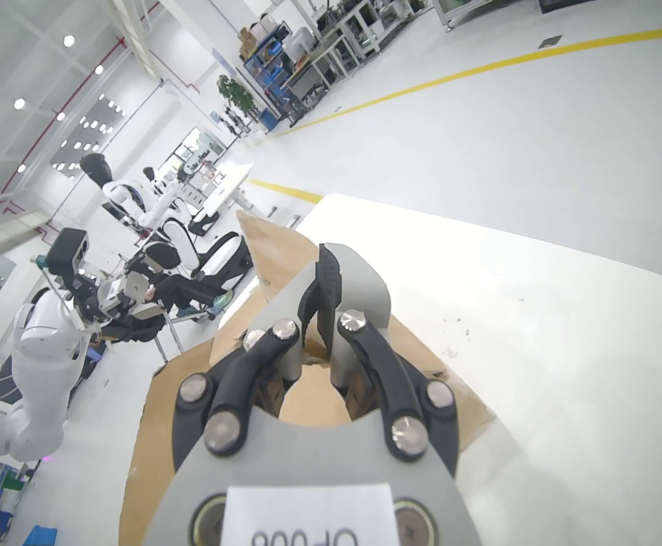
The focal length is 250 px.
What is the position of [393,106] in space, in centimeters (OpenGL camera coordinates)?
(72.1, 156.2, -236.0)

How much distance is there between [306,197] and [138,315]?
2.317 m

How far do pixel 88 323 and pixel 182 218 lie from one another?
207.0cm

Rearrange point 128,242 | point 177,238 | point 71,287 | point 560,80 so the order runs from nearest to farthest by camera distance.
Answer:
point 71,287
point 560,80
point 177,238
point 128,242

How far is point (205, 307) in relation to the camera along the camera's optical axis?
226.8 cm

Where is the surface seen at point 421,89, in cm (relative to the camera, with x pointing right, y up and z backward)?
(93.0, 161.3, -216.9)

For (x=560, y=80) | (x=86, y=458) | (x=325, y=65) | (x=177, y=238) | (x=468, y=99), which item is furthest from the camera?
(x=325, y=65)

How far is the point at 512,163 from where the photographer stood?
1.127m

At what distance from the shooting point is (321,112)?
4077 mm

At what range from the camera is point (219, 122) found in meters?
6.716

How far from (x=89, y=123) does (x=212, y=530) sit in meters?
9.134

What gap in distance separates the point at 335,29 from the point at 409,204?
4.354 meters

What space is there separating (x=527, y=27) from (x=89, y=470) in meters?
5.587

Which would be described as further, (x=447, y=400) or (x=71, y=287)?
(x=71, y=287)

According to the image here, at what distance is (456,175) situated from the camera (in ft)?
4.369

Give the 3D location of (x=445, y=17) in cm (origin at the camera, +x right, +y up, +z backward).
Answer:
(139.4, 273.1, -246.7)

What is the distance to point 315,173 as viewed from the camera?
8.874ft

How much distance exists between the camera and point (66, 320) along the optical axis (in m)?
0.372

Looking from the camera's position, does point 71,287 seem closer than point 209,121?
Yes

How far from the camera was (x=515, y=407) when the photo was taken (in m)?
0.239

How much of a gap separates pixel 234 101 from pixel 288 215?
5350 mm

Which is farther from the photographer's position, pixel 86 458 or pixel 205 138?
pixel 205 138

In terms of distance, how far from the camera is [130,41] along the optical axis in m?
5.854
